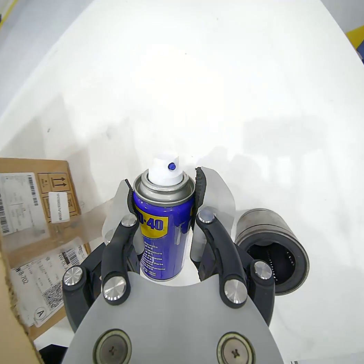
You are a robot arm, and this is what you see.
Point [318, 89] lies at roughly 157 millimeters from the camera.
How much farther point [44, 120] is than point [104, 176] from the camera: 46 millimeters.
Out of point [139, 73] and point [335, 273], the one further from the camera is point [139, 73].
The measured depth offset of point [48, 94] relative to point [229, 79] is 113 millimeters.
